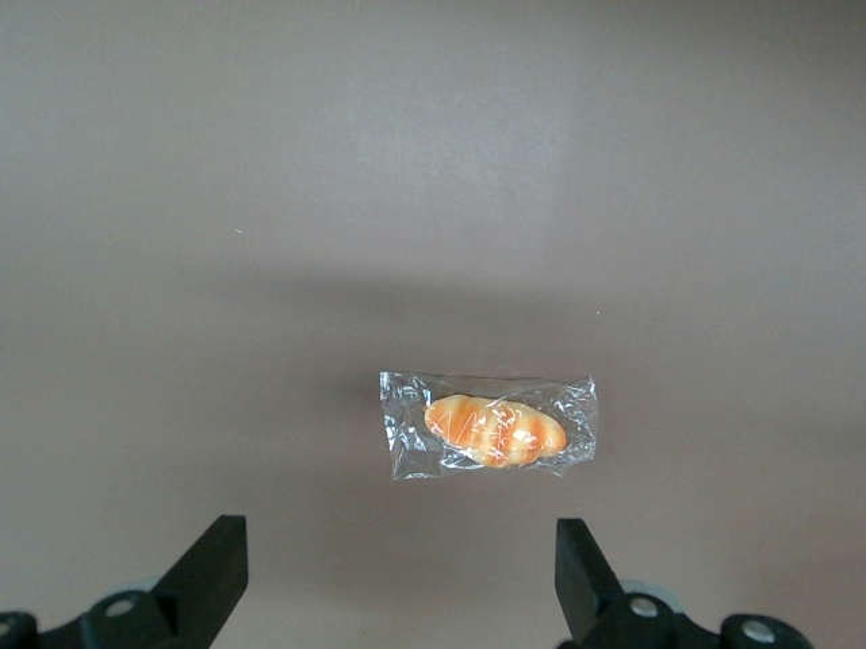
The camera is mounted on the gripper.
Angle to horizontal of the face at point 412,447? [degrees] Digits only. 14
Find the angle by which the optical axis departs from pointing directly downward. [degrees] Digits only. 12
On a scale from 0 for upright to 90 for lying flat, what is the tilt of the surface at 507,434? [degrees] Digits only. 77
